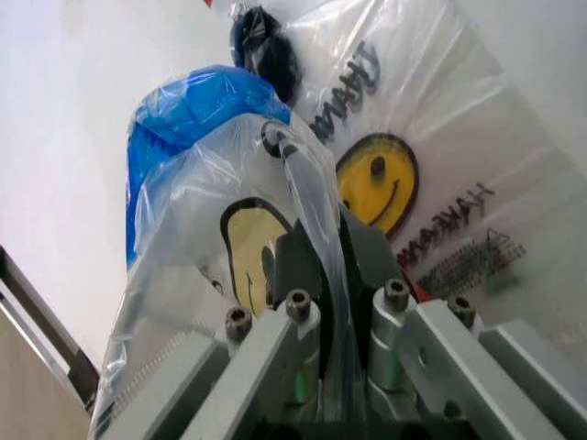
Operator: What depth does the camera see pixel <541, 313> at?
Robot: The z-distance from the camera to pixel <541, 313> is 284 mm.
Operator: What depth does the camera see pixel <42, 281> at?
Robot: The z-distance from the camera to pixel <42, 281> is 725 mm.
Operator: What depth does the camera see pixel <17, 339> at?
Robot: The z-distance from the camera to pixel <17, 339> is 1557 mm.
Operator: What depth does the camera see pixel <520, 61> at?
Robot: The z-distance from the camera to pixel <520, 61> is 252 mm.
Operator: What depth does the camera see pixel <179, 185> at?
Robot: The z-distance from the camera to pixel <179, 185> is 180 mm.
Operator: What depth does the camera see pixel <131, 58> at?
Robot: The z-distance from the camera to pixel <131, 58> is 432 mm.
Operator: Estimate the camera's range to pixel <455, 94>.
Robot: Pixel <455, 94> has a depth from the camera of 267 mm.
